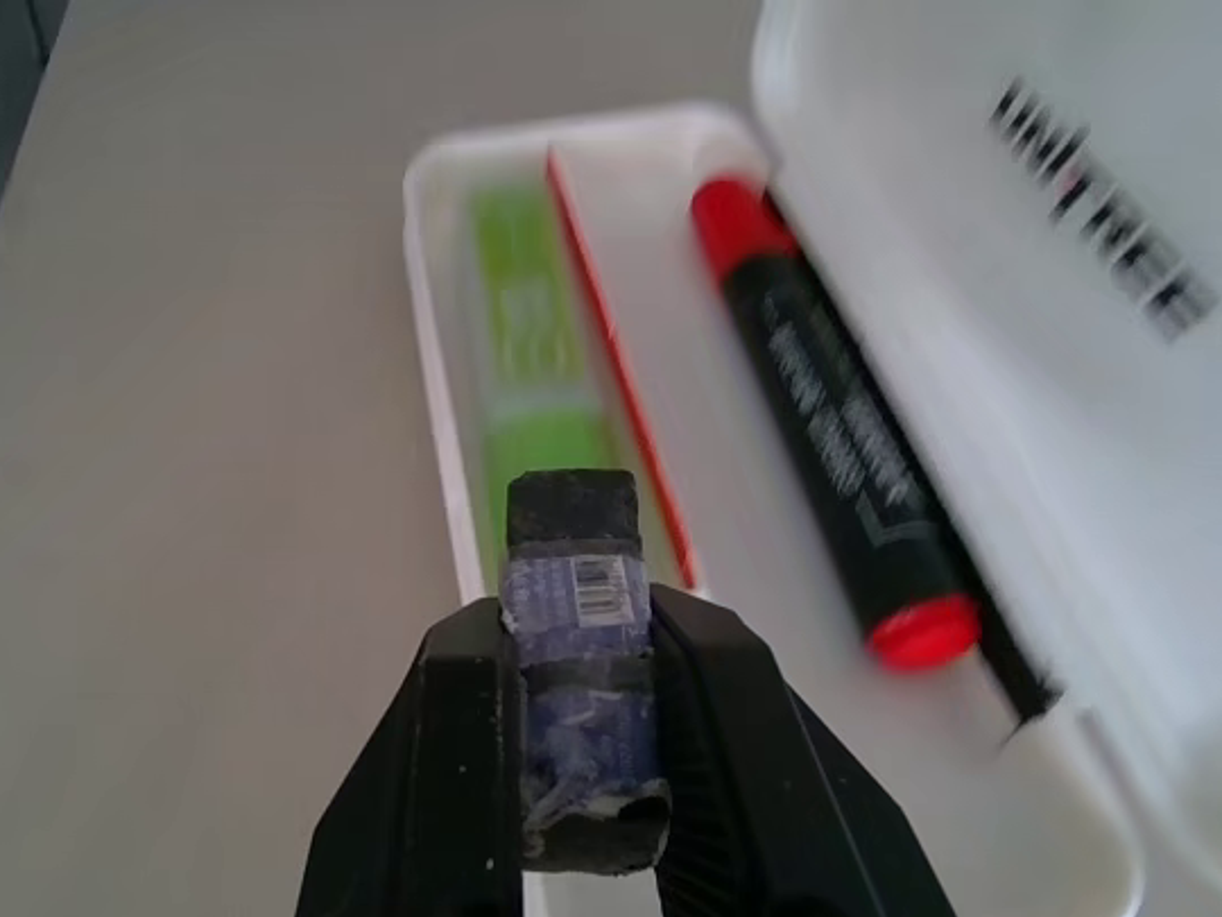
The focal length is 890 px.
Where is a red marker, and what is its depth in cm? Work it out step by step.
Position in the image: (831, 490)
Opposite edges: (783, 441), (874, 402)
Apparent span = √((874 − 783)² + (441 − 402)²) = 99 px
Actual span ≈ 1.8 cm
Distance = focal length × actual span ÷ apparent span = 890 × 1.8 ÷ 99 = 16.2 cm
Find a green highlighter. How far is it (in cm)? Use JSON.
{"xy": [528, 340], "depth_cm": 19.1}
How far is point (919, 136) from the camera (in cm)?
16.8
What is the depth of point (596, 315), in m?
0.197
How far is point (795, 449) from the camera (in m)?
0.174
